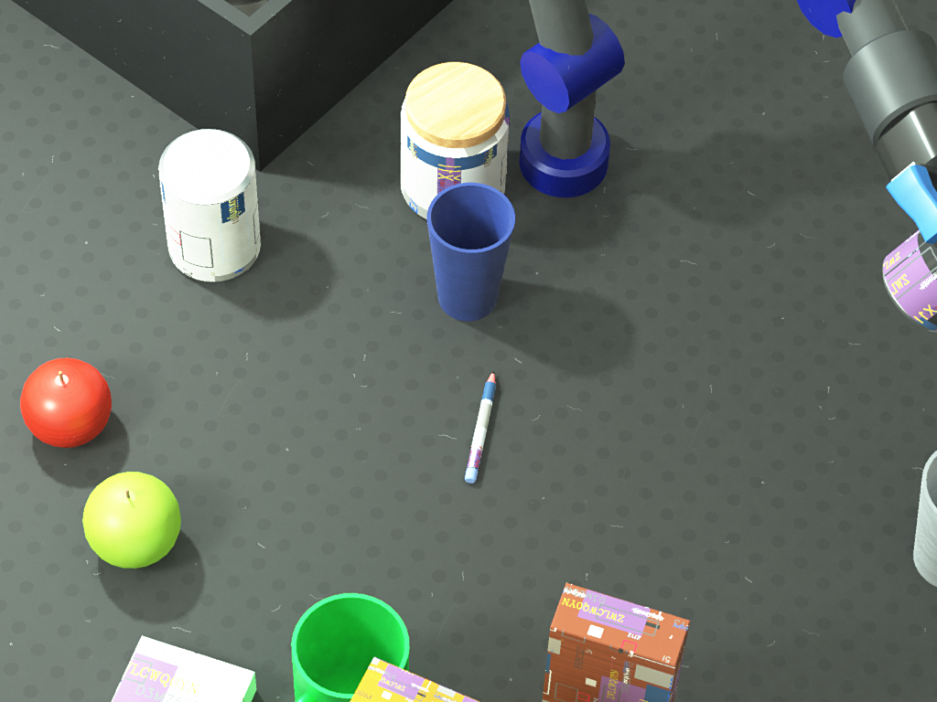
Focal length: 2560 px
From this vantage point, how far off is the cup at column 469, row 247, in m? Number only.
2.03
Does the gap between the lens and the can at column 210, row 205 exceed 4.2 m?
nope
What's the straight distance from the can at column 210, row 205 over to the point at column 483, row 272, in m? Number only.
0.22
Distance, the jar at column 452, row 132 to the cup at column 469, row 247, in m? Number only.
0.10
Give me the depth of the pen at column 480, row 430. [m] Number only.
1.96
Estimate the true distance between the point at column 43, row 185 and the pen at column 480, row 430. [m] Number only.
0.43
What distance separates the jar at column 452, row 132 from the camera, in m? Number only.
1.99
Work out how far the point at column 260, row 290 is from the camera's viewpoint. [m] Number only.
2.04
